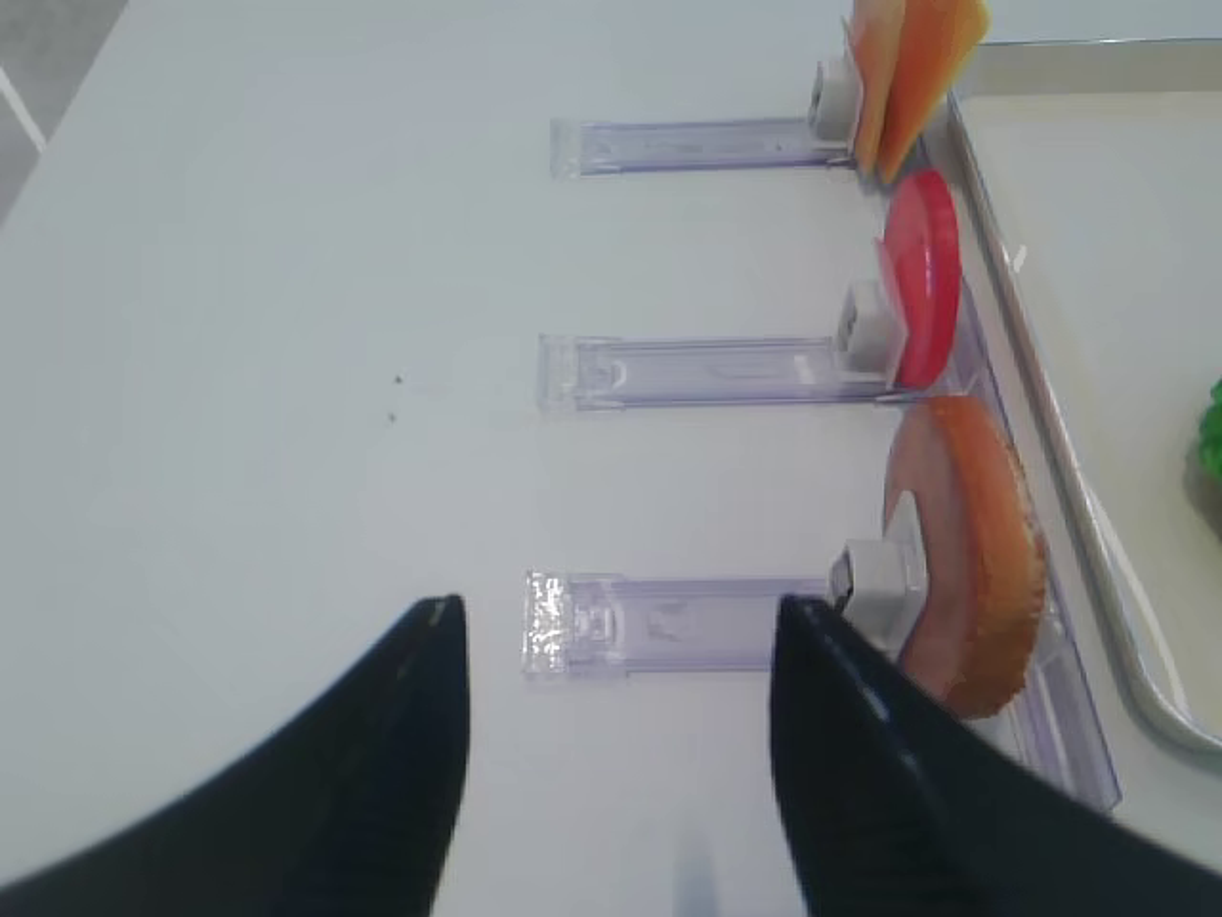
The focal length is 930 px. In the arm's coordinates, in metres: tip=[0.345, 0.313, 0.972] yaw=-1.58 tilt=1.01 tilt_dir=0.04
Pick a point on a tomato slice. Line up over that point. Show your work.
Tomato slice: at (925, 276)
Going straight down, the gripper lands at: (663, 904)
Gap right in the image ~ 0.102 m
Gap up in the image ~ 0.191 m
Image right, in the arm's axes = (cos(yaw), sin(yaw)) = (cos(-1.58), sin(-1.58)) = (-0.009, -1.000)
Image up, in the arm's axes = (-sin(yaw), cos(yaw)) = (1.000, -0.009)
Move = gap right * image right + gap up * image up = 0.102 * (-0.009, -1.000) + 0.191 * (1.000, -0.009) = (0.190, -0.104) m
New position = tip + move = (0.345, 0.313) + (0.190, -0.104) = (0.535, 0.209) m
Distance to move = sqrt(0.190**2 + (-0.104)**2) = 0.217 m
Lined up already (within 0.02 m)? 0.217 >= 0.02, so no
